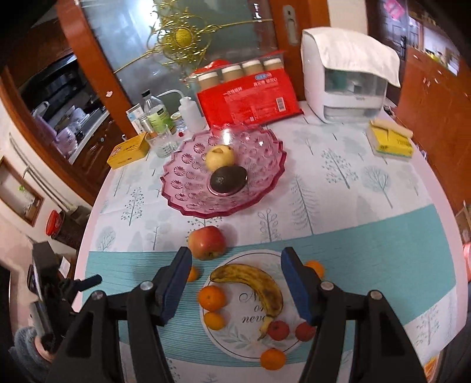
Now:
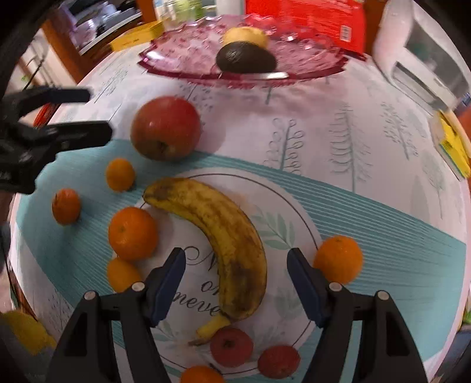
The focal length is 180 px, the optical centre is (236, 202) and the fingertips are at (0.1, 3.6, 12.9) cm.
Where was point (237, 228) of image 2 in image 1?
[260, 277]
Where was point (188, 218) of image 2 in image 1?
[237, 281]
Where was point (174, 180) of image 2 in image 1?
[223, 267]
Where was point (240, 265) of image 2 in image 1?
[267, 290]
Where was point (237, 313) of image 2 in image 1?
[274, 312]
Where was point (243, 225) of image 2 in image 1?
[262, 275]
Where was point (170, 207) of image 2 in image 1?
[227, 279]
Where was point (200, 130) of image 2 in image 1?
[225, 238]
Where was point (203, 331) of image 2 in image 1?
[263, 328]
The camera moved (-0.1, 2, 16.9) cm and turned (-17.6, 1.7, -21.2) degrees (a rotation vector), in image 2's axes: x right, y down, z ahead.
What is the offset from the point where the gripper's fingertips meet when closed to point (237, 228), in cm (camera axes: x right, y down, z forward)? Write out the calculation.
Same point in image 1: (260, 277)
Lens distortion: small
Corrected for the turn = (260, 277) rotated by (17.6, -1.7, 21.2) degrees = (236, 221)
Parallax in y = 221 - 228 = -7 px, too small to triangulate
Depth ~ 12.2 cm
Right of the camera = (x - centre x) * depth / focal length = (237 - 236) * 12.2 / 180 = 0.1 cm
Down from the camera = (y - centre y) * depth / focal length = (228 - 202) * 12.2 / 180 = 1.8 cm
From the fingertips = (right, down, depth) - fingertips = (0.1, 1.8, 12.2) - (0.1, 3.6, 12.9) = (0.0, -1.8, -0.7) cm
Between the fingers? no
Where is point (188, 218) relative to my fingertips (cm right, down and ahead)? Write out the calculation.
Same point in image 1: (237, 281)
Lens distortion: small
Corrected for the turn = (237, 281) rotated by (17.6, -1.7, 21.2) degrees = (215, 217)
Parallax in x = 215 - 188 = 27 px
Pixels from centre = 215 - 236 = -21 px
Depth = (focal length * move right - pixels from centre * move ahead) / parallax = (180 * (-0.1) - (-21) * 16.9) / 27 = (-18 - (-354.9)) / 27 = 336.9 / 27 = 12.5 cm
Right of the camera = (x - centre x) * depth / focal length = (188 - 236) * 12.5 / 180 = -3.3 cm
Down from the camera = (y - centre y) * depth / focal length = (218 - 202) * 12.5 / 180 = 1.1 cm
From the fingertips = (right, down, depth) - fingertips = (-3.3, 1.1, 12.5) - (0.1, 3.6, 12.9) = (-3.4, -2.5, -0.4) cm
Between the fingers? no
